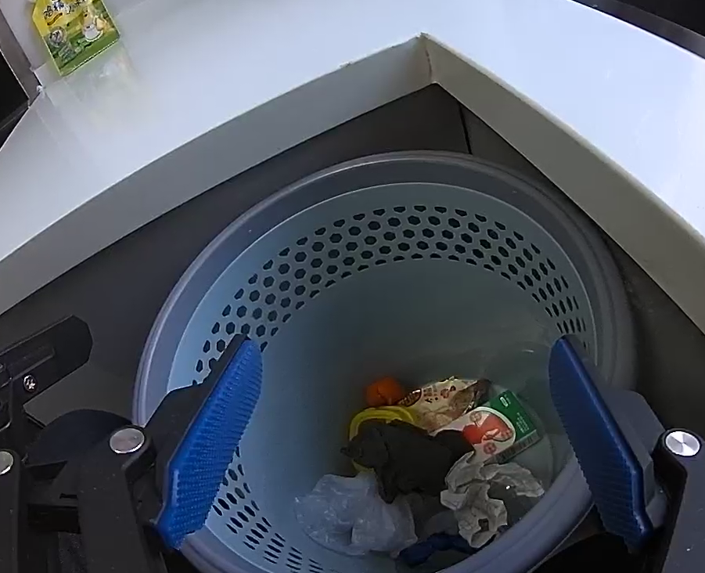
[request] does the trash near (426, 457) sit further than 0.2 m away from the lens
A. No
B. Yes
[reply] B
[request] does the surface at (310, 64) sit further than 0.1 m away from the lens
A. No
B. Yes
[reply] B
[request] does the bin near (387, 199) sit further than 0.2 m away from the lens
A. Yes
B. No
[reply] A
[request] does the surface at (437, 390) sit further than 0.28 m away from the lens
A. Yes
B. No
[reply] A
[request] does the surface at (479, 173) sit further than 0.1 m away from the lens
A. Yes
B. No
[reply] A
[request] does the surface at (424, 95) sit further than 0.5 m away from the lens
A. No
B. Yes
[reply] A
